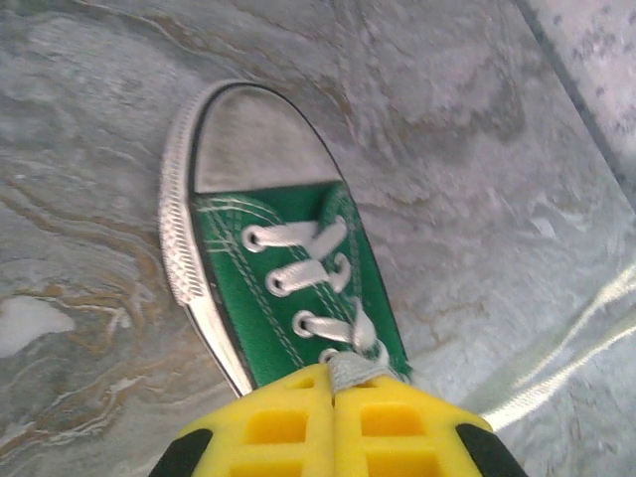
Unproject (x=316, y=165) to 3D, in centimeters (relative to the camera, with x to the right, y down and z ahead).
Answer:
(-0.3, -3.1, 16.6)

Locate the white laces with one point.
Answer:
[350,370]

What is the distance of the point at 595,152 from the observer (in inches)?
18.56

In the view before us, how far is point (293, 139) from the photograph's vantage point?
16.2cm

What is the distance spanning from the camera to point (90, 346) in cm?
13.6

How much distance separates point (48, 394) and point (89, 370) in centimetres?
1.3

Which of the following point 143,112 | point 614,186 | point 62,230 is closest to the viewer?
point 62,230

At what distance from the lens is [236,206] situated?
13.8 cm

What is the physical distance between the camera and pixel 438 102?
0.31m

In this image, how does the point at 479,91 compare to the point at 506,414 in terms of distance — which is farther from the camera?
the point at 479,91

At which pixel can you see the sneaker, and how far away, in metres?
(243, 298), 0.133 metres

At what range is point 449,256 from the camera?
256 millimetres

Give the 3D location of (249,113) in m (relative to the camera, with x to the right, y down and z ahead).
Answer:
(-0.029, -0.049, 0.153)

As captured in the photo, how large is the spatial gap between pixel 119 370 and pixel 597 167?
529mm

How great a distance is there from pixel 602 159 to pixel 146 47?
0.52 m

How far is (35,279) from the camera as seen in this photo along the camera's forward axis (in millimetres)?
133

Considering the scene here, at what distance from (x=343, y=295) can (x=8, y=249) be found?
11.8 cm

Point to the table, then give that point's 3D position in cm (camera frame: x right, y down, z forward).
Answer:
(477, 199), at (11.8, -3.0, 29.7)

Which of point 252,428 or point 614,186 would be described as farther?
point 614,186

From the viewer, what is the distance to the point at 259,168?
0.485 ft
